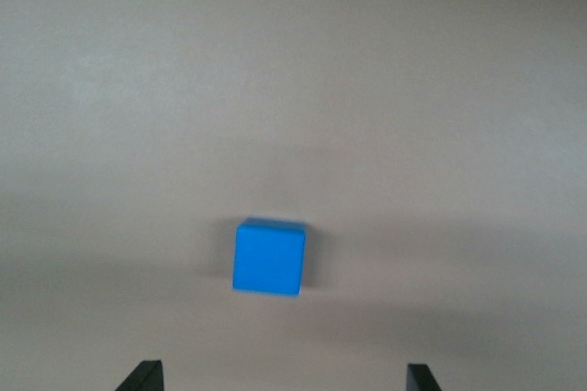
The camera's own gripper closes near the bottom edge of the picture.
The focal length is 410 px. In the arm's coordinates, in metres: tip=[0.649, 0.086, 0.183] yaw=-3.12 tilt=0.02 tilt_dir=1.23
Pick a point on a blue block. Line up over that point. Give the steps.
Blue block: pixel (269, 257)
Spot straight below the gripper: (301, 277)
Gap right in the picture ~ -0.023 m
Gap up in the picture ~ 0.016 m
Picture right, in the arm's axes = (cos(yaw), sin(yaw)) = (cos(-3.12), sin(-3.12)) = (-1.000, -0.022)
Picture up, in the arm's axes = (-sin(yaw), cos(yaw)) = (0.022, -1.000)
Move = gap right * picture right + gap up * picture up = -0.023 * (-1.000, -0.022) + 0.016 * (0.022, -1.000) = (0.023, -0.015) m
Target = tip + move = (0.649, 0.086) + (0.023, -0.015) = (0.672, 0.071) m
Distance to move = sqrt(0.023**2 + (-0.015)**2) = 0.027 m
Lined up to begin with (within 0.02 m)? 0.027 >= 0.02, so no
